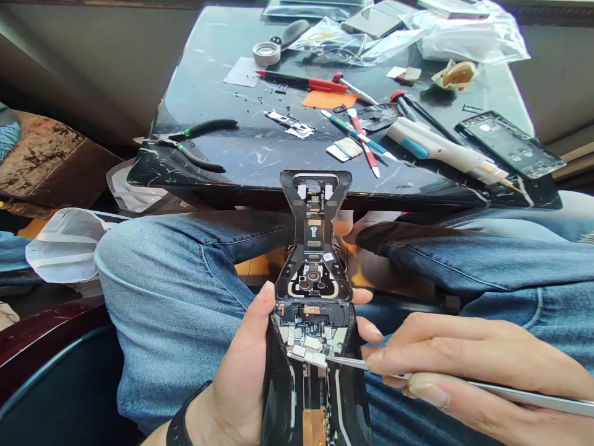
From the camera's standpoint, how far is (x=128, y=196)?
0.747 metres

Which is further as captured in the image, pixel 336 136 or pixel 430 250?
pixel 430 250

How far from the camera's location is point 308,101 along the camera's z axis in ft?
0.976

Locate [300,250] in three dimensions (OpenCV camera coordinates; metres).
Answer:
(0.003, 0.035, 0.182)

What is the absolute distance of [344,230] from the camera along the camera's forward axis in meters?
0.516

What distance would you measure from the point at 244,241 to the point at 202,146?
203mm

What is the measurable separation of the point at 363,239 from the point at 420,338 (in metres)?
0.343

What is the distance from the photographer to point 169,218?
285 mm

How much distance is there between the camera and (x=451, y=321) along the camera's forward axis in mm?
134

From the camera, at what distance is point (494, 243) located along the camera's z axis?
27.3 centimetres

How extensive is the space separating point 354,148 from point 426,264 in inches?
10.29

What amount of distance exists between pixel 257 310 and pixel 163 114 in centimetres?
37.2

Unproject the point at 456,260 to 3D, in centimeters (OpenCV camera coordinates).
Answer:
(22.5, 7.0, 28.0)

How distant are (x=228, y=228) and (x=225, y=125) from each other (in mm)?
209

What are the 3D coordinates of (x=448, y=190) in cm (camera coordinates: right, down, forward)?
(19.7, -5.6, 25.7)

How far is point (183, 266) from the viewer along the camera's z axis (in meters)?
0.254

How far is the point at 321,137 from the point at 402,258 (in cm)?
31.3

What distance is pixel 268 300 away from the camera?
165mm

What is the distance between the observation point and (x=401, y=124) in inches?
10.20
